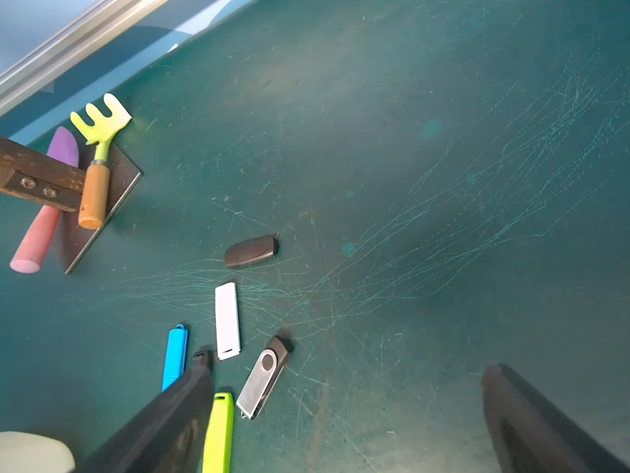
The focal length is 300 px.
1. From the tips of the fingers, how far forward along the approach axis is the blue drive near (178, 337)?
14 centimetres forward.
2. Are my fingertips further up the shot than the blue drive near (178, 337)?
No.
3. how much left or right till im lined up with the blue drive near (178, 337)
Best guess: 15 centimetres to the left.
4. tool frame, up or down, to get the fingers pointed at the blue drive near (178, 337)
It's down in the gripper's frame.
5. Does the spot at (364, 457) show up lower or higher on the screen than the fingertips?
In the camera image, the spot at (364, 457) appears lower than the fingertips.
